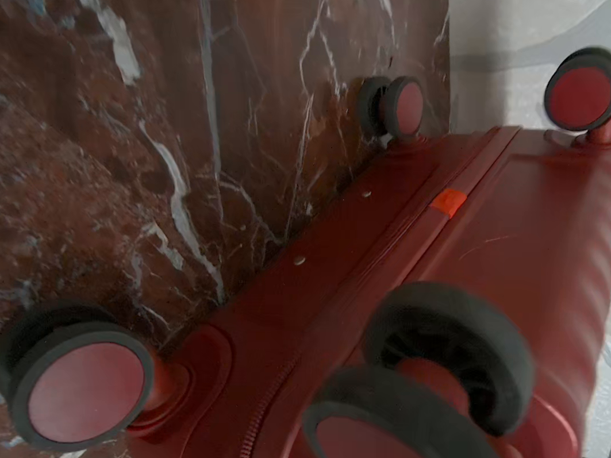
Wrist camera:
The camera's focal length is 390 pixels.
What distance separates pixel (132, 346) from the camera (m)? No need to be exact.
Close to 0.19 m.
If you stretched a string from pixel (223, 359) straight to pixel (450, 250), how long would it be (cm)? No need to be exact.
The distance is about 15 cm.
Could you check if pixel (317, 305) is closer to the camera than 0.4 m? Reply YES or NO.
YES
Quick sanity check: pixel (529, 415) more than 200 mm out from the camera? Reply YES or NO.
NO
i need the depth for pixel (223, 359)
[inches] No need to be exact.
9 in.
